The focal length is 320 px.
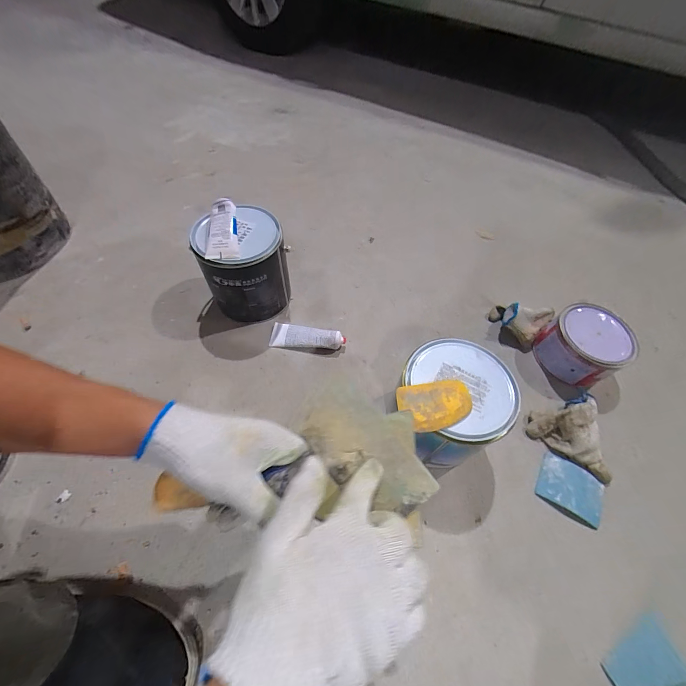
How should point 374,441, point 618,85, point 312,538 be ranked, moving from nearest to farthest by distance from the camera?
point 312,538 → point 374,441 → point 618,85

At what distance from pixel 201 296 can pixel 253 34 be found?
4.587ft

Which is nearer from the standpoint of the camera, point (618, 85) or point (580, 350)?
point (580, 350)

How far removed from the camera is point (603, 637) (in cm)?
41.2

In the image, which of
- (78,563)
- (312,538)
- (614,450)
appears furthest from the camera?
(614,450)

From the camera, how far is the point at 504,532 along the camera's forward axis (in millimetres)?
468

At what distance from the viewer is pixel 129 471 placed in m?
0.487

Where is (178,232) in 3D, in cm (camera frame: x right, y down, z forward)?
(-39.7, -26.7, 77.3)

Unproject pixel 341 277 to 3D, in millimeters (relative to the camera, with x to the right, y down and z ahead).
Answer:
(-4, -146, 721)

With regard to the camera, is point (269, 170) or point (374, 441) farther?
point (269, 170)

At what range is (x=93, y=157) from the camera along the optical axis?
873 mm

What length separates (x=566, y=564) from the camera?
0.449 meters

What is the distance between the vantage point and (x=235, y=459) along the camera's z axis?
0.261 meters

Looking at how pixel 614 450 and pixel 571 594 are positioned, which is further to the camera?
pixel 614 450

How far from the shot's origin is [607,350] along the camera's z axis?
549 mm

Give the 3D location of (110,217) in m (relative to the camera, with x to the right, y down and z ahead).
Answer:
(-0.604, -0.326, 0.832)

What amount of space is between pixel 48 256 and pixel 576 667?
1129mm

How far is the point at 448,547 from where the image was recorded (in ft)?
1.491

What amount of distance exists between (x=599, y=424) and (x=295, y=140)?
116.4cm

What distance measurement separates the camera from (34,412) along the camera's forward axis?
0.789 ft

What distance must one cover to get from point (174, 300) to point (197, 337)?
0.113 m

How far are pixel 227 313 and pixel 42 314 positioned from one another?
35.5 cm

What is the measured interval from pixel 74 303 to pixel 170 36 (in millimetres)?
1413
